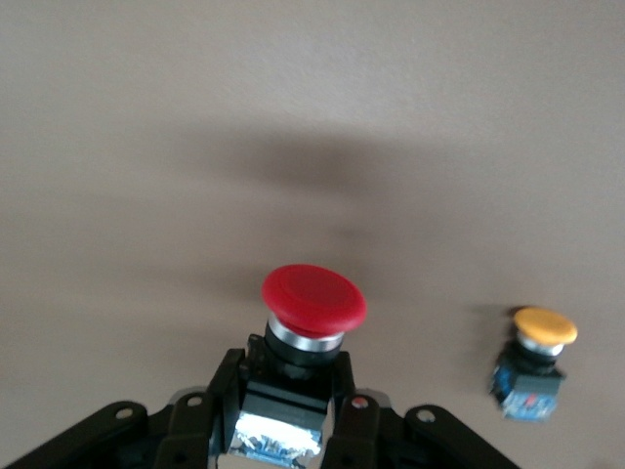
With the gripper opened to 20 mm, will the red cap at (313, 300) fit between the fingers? no
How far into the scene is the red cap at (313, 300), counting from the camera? 13.5 cm
